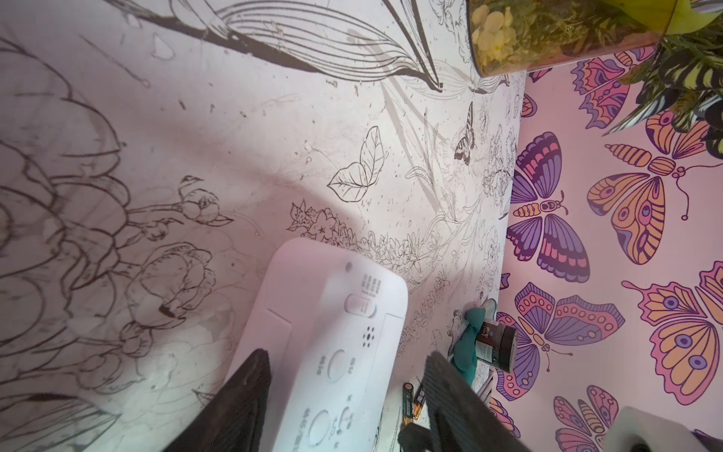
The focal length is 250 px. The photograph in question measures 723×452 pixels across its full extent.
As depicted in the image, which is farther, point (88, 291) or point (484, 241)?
point (484, 241)

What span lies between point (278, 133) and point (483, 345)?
0.457 m

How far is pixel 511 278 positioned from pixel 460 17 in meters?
0.552

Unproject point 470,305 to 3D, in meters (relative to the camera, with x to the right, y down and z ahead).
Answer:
(0.204, 0.131, 0.425)

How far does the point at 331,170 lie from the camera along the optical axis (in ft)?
0.524

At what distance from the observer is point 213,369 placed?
0.380 ft

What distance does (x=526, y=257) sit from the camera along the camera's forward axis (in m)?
0.605

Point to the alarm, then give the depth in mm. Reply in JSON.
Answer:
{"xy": [332, 305], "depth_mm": 102}

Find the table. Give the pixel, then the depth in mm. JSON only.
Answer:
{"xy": [195, 117], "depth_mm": 102}

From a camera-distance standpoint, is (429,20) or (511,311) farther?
(511,311)

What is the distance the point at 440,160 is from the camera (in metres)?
0.282

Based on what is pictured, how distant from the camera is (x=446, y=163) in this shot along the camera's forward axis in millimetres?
296

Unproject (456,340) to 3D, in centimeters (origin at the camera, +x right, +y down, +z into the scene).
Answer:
(16.6, 17.1, 39.0)

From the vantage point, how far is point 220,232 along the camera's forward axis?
113mm

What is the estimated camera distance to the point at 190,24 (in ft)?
0.320

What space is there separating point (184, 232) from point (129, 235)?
0.055 ft

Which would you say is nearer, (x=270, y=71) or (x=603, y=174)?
(x=270, y=71)

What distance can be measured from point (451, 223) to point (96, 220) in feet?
1.068

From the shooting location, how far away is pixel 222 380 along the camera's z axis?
120mm
